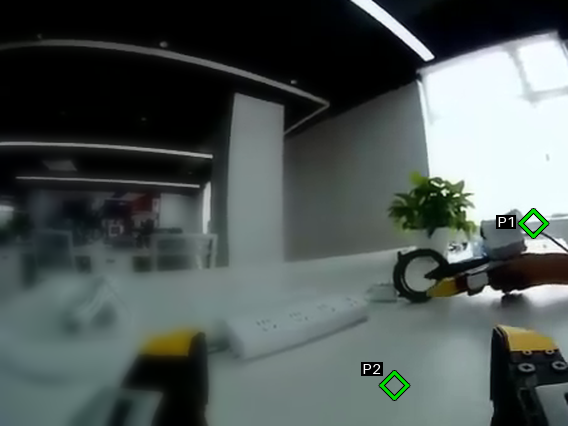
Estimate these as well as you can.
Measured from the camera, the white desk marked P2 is 0.16 m away.
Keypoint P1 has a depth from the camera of 1.36 m.
